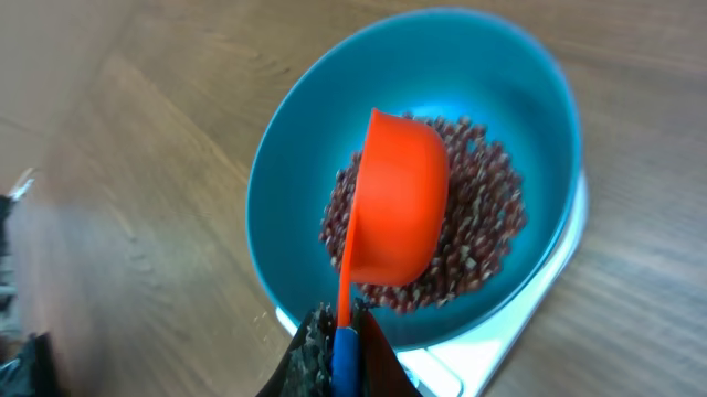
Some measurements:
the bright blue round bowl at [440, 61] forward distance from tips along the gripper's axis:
14.4 centimetres
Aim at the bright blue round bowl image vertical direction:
up
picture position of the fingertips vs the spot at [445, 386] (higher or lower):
higher
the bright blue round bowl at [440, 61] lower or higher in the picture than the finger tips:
higher
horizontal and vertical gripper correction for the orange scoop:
1.6 centimetres to the right / 2.0 centimetres up
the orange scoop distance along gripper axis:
3.5 centimetres
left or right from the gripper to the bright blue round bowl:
right
